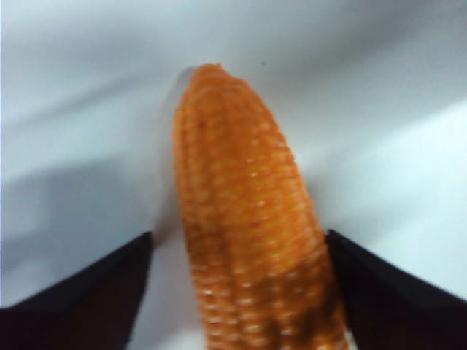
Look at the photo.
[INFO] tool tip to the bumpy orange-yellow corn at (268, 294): 41 mm
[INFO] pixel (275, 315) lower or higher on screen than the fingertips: lower
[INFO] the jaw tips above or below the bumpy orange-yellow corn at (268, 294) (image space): above
